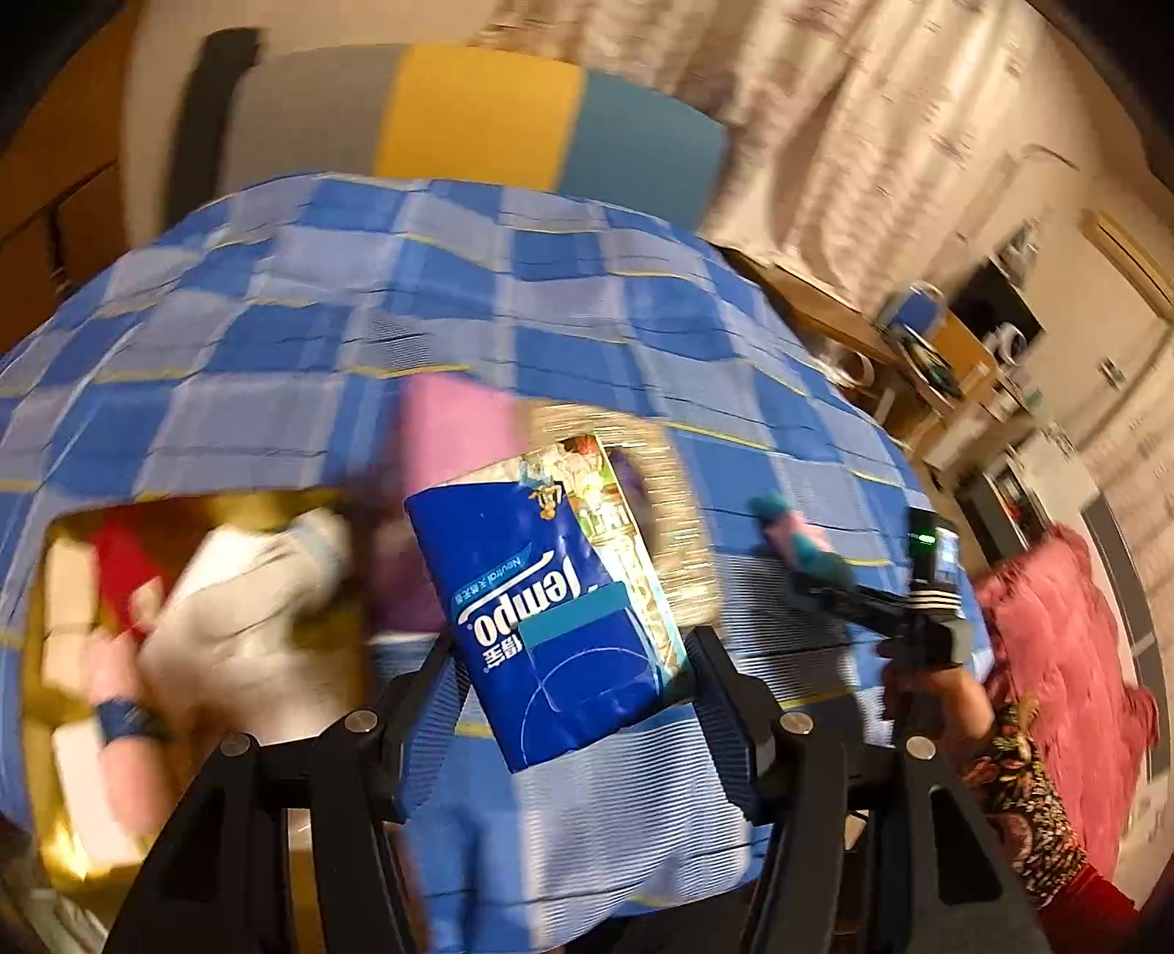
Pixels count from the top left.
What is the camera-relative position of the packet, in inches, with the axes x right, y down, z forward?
[-0.1, 1.2, 4.0]
